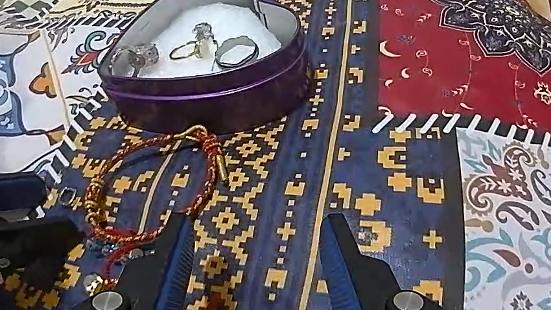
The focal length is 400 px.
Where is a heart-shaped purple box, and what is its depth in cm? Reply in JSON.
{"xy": [251, 95], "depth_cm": 17.2}
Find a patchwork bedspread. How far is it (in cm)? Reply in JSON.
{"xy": [478, 159], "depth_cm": 14.3}
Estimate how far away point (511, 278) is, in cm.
10.8
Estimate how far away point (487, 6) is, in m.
0.212
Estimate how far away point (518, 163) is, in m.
0.140
